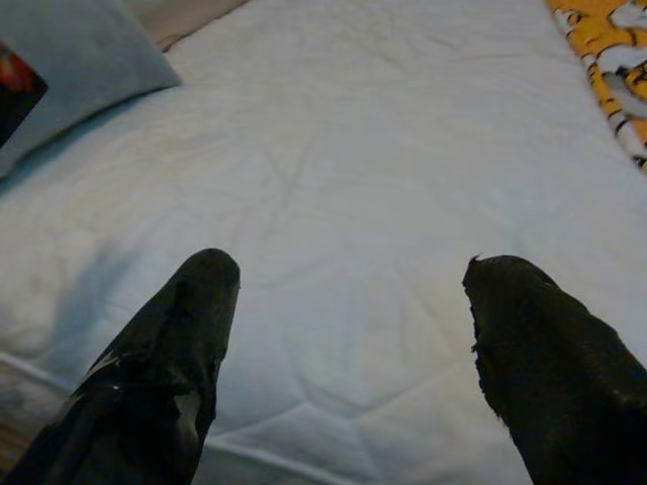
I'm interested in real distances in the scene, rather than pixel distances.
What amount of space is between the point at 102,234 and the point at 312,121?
0.899 ft

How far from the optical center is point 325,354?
0.29m

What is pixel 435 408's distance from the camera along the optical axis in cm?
26.1

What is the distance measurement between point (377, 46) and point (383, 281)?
20.95 inches

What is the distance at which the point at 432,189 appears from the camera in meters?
0.39

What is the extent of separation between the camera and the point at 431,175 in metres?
0.41

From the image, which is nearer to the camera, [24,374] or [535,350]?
[535,350]

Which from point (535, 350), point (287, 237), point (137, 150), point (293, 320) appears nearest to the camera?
point (535, 350)

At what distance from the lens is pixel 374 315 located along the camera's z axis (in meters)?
0.30

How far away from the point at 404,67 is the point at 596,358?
0.64 metres

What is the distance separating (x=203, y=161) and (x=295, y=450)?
315mm

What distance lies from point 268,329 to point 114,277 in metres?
0.15

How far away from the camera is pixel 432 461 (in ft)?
0.84

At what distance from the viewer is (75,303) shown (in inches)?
13.53

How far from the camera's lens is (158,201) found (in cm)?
40.9

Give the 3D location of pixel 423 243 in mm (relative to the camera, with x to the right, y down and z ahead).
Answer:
(82, 2, 340)

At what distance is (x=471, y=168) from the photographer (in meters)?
0.41

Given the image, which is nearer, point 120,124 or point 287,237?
point 287,237

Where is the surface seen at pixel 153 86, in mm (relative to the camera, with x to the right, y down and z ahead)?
(-260, -234, 620)

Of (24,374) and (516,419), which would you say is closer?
(516,419)

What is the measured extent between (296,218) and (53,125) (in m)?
0.34

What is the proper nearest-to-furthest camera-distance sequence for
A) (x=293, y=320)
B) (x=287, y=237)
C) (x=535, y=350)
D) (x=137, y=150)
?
(x=535, y=350) < (x=293, y=320) < (x=287, y=237) < (x=137, y=150)

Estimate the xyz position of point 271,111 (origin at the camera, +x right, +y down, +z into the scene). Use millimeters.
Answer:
(-70, -171, 543)
